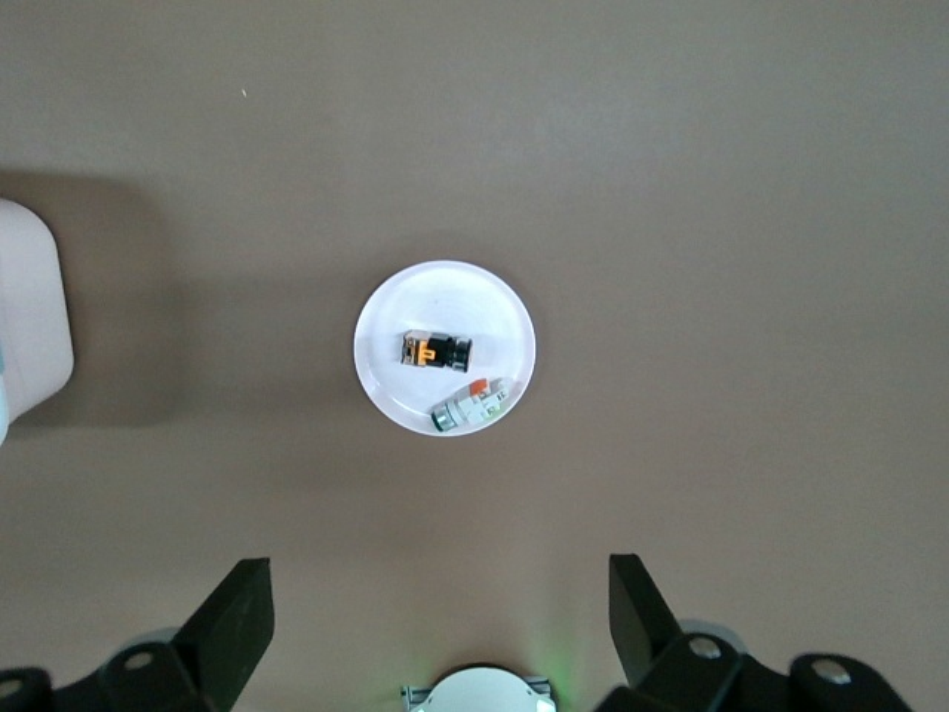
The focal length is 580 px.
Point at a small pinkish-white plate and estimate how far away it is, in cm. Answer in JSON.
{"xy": [387, 384], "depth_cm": 60.5}
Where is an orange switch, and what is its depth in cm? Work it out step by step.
Location: (436, 350)
Edge pixels: (402, 347), (468, 354)
Span in pixels = √((468 - 402)² + (354 - 347)²) = 66 px
Actual span ≈ 6.6 cm
Distance = focal length · actual span / span in pixels = 580 · 6.6 / 66 = 58.0 cm
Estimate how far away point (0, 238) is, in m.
0.47
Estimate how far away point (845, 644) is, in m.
0.72
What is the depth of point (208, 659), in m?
0.12
